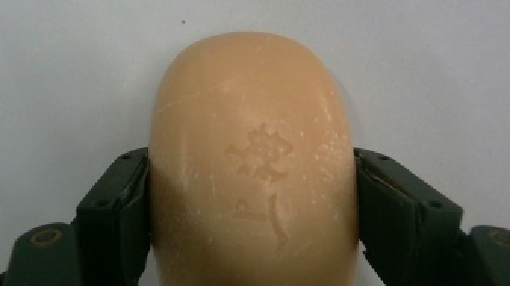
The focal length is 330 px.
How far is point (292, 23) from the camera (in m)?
0.117
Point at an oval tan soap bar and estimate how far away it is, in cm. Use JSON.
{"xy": [253, 202], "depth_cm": 7.4}
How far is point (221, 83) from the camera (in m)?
0.080
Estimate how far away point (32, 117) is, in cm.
11.0
